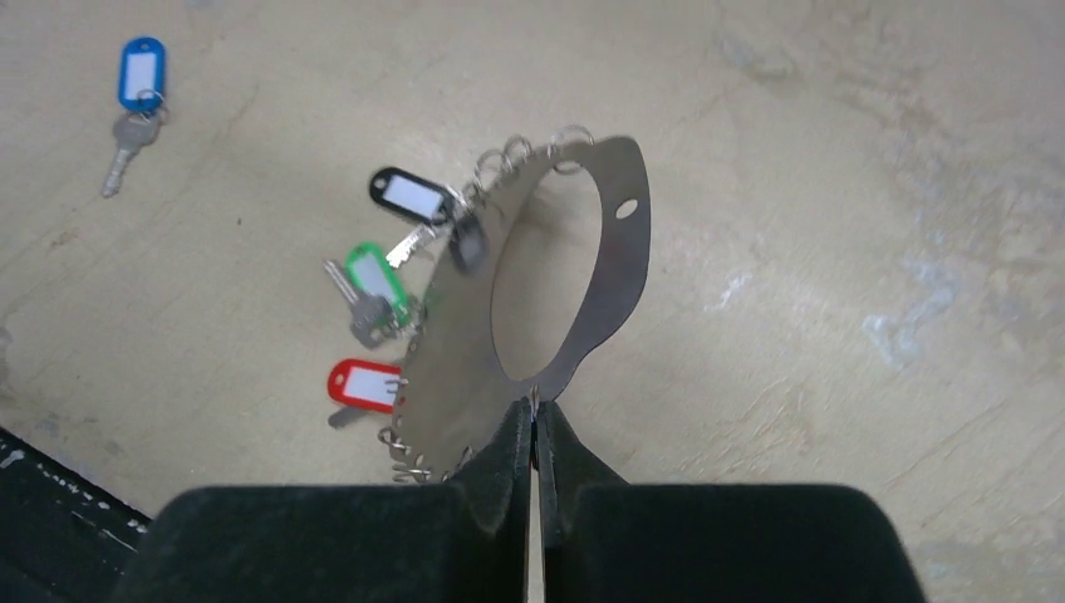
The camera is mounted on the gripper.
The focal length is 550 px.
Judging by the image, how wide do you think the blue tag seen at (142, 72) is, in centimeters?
2.3
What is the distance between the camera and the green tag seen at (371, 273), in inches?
10.9
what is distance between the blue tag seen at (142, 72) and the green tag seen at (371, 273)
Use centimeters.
17.7
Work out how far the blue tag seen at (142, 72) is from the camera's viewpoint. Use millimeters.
299
